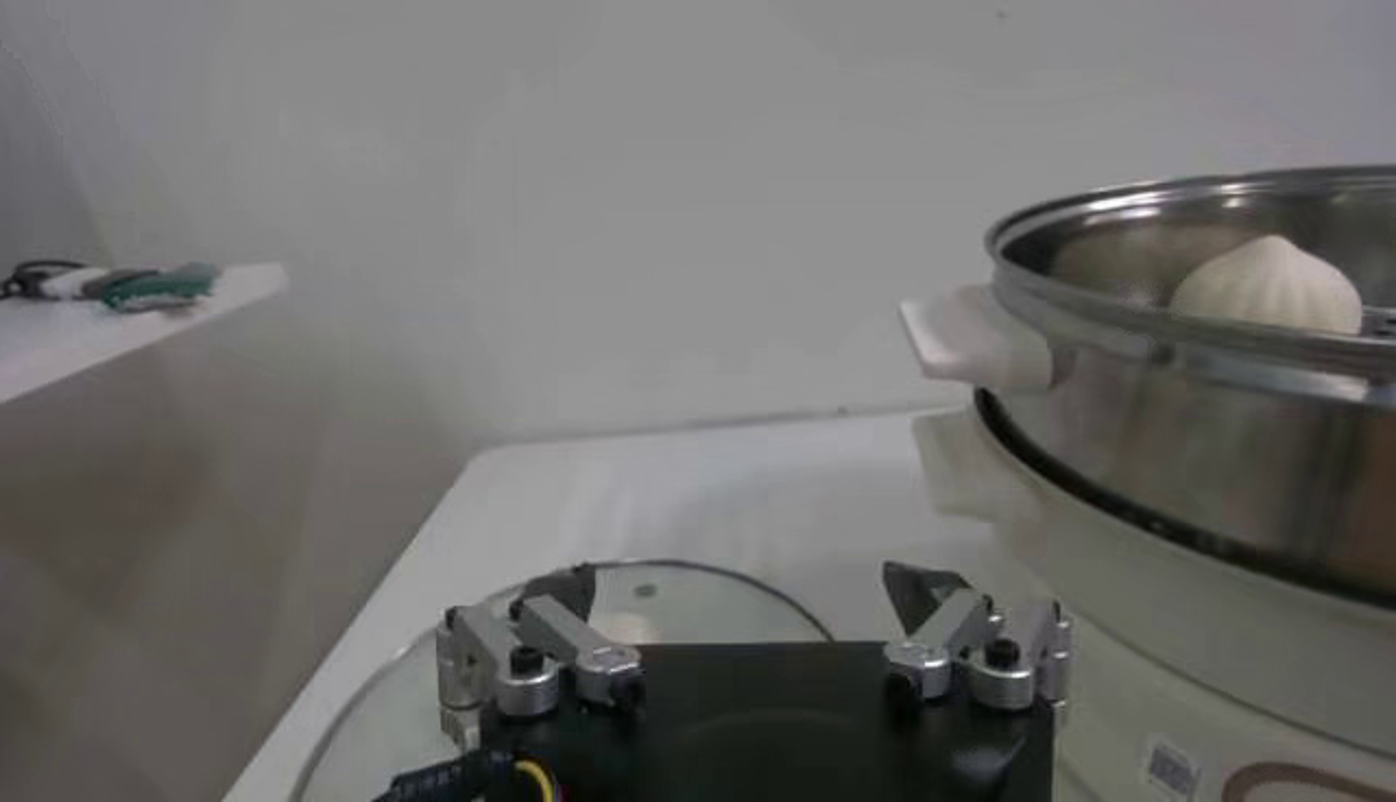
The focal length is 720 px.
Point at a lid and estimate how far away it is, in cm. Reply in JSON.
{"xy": [686, 602], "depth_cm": 44.7}
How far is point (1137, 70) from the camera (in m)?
0.555
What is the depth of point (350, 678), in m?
0.430
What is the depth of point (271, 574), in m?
0.788
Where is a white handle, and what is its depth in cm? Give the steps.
Pixel: (976, 347)
Edges: (910, 338), (1043, 338)
Apparent span = 1043 − 910 = 133 px
Physical span ≈ 4.9 cm
Depth = focal length × physical span / apparent span = 720 × 4.9 / 133 = 26.5 cm
